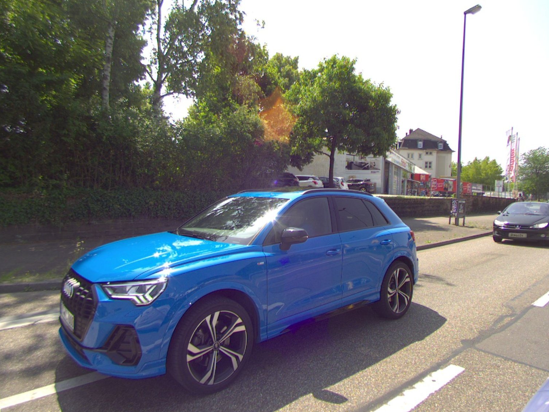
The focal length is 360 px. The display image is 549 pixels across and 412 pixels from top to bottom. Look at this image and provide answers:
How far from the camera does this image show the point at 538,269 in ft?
24.9

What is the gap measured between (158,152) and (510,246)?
11097 millimetres

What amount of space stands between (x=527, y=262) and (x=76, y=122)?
1161cm

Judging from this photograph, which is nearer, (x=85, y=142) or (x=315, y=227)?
(x=315, y=227)

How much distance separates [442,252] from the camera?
993cm

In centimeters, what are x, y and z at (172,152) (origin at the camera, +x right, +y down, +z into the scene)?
(-334, -169, 1175)

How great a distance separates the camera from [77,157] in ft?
34.7

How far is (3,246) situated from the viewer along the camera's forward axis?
28.3ft

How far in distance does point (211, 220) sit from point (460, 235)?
36.5 ft

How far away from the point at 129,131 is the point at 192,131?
2.37 meters

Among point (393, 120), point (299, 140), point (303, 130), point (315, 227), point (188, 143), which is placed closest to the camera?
point (315, 227)

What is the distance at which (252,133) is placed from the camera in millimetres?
13571

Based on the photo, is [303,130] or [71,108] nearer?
[71,108]

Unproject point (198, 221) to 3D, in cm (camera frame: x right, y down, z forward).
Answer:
(-94, 18, 442)

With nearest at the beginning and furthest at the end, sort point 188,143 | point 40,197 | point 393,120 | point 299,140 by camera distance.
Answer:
point 40,197, point 188,143, point 393,120, point 299,140

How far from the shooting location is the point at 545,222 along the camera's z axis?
1153cm

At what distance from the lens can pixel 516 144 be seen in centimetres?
3980

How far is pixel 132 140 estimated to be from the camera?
10.8 metres

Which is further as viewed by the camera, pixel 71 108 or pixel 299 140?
pixel 299 140

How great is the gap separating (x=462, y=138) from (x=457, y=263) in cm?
1141

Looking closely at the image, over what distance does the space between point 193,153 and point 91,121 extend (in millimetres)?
3335

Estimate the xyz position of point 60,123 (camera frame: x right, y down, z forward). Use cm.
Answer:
(-565, -210, 948)

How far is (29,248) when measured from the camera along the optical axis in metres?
8.51
